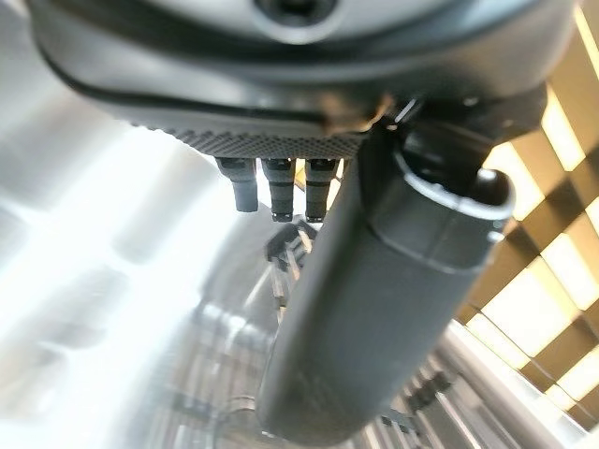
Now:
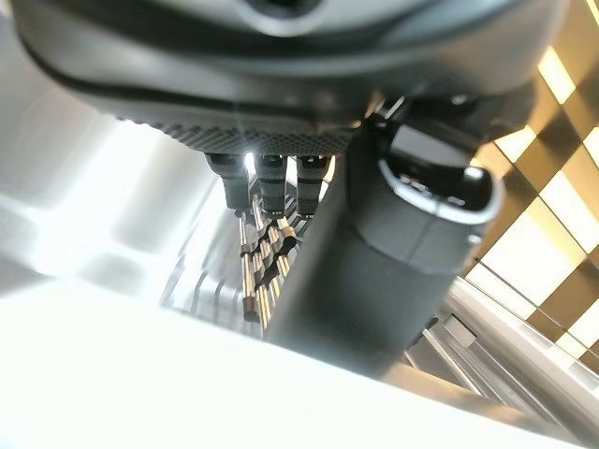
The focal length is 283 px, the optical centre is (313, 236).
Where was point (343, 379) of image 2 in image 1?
out of view
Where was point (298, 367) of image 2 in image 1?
out of view
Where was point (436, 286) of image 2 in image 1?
on the gripper
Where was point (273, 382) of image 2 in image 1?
out of view
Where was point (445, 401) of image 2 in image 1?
out of view
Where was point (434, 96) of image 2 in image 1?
on the gripper
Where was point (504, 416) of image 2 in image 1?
out of view
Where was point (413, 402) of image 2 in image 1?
out of view
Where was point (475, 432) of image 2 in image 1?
out of view
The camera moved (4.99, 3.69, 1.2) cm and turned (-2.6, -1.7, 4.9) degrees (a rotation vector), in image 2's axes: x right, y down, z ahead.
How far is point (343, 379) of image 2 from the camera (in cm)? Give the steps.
Match in image 1: out of view, so can't triangulate
Depth ~ 6.2 cm
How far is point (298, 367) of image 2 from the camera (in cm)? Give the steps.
Match in image 1: out of view, so can't triangulate
Depth ~ 5.8 cm
